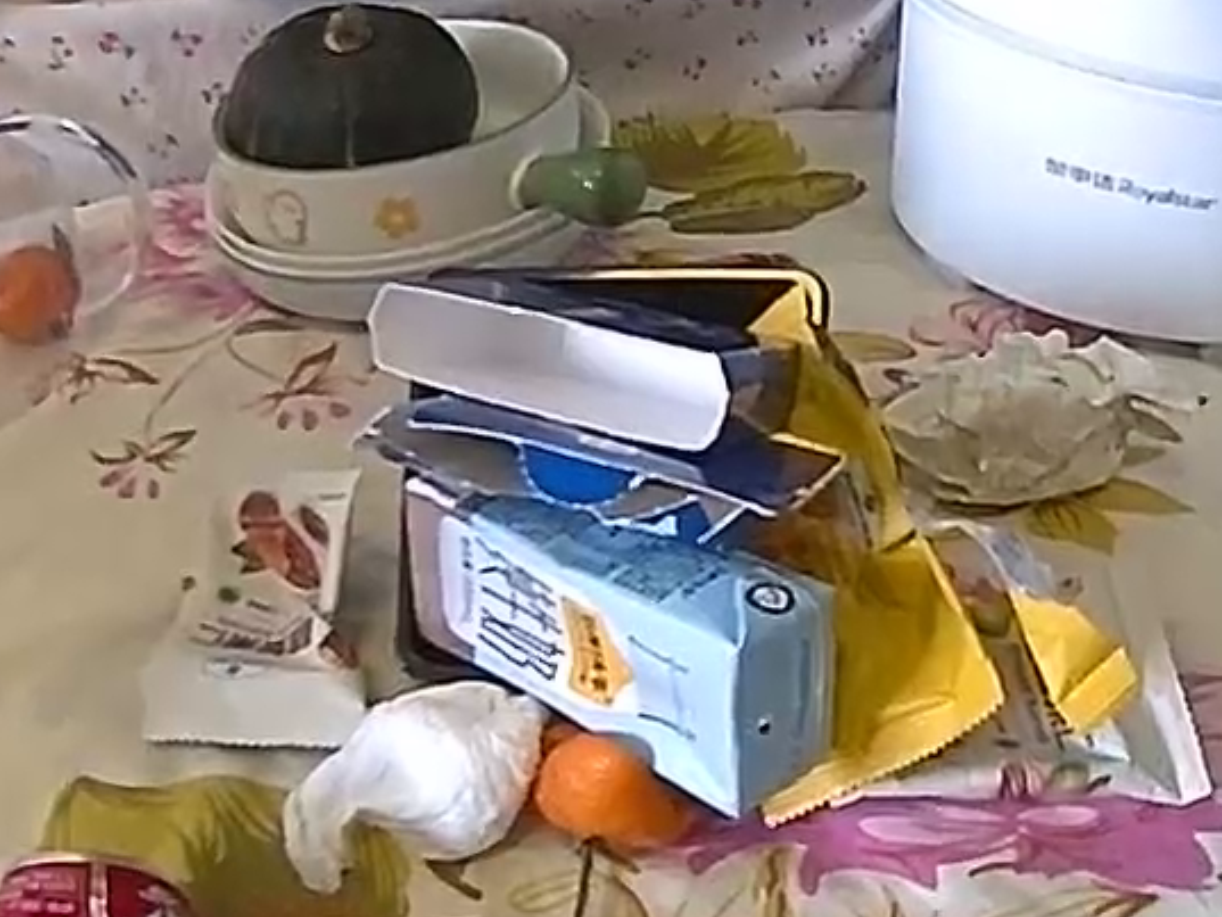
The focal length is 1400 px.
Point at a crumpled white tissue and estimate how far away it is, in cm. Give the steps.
Location: (417, 779)
Opposite edges: (393, 700), (431, 857)
Apparent size = sqrt((431 - 393)^2 + (857 - 700)^2) = 162 px
Real size: about 3.9 cm
Distance from the camera = focal length * real size / apparent size = 1400 * 3.9 / 162 = 33.7 cm
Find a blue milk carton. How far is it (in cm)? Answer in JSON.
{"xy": [645, 642], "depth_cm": 30.5}
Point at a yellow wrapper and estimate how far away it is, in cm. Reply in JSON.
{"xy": [895, 574], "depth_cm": 33.8}
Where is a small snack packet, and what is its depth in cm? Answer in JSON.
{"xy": [269, 597], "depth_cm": 39.1}
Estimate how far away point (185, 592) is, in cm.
40.0
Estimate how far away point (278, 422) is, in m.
0.473
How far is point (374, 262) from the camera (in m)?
0.491
